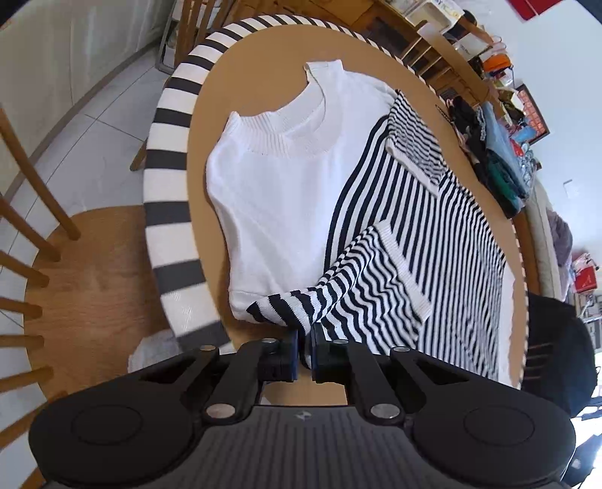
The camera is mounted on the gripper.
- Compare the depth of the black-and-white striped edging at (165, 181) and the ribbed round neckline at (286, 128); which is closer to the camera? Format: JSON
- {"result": "black-and-white striped edging"}
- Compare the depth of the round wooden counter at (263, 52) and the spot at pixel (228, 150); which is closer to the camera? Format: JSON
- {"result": "spot at pixel (228, 150)"}
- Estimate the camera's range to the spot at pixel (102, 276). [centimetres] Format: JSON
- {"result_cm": 37.2}
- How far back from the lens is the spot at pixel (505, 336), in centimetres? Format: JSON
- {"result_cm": 46.1}
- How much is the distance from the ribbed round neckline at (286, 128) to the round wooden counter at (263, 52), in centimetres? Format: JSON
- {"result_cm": 14.4}
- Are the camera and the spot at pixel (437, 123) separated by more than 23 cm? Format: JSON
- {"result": true}
